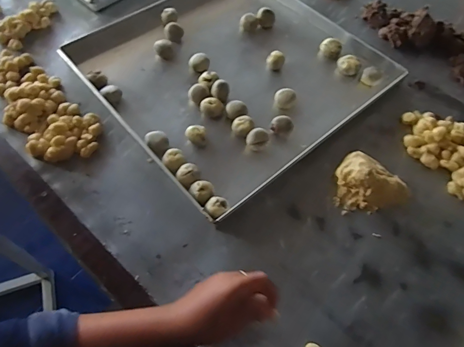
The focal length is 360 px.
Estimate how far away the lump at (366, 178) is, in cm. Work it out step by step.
Opposite edges: (336, 191), (409, 191)
True size ≈ 12.1 cm
Size in pixels = 409 - 336 = 73 px
Depth = focal length × true size / size in pixels = 360 × 12.1 / 73 = 59.7 cm
